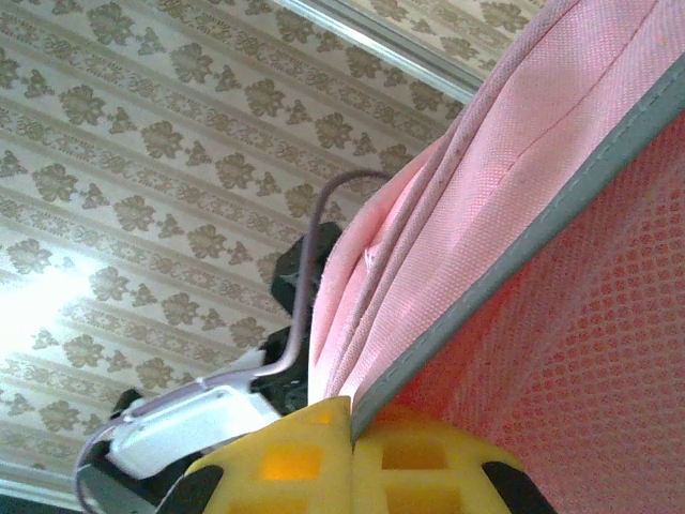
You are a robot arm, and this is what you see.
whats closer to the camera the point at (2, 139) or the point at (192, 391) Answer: point at (192, 391)
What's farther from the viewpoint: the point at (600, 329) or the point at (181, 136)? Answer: point at (181, 136)
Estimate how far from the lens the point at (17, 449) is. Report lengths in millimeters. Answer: 797
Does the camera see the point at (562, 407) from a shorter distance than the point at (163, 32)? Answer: yes
